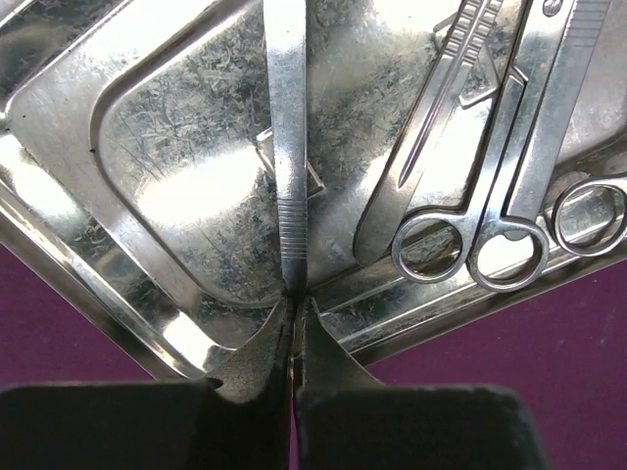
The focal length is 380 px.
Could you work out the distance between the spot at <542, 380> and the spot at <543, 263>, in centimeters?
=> 6.8 centimeters
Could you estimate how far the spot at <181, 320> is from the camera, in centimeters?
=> 14.7 centimeters
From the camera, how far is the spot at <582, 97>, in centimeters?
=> 11.0 centimeters
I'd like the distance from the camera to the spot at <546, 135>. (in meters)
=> 0.114 meters
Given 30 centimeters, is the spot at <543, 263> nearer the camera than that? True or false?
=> true
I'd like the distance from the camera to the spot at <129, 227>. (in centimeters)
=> 13.1 centimeters
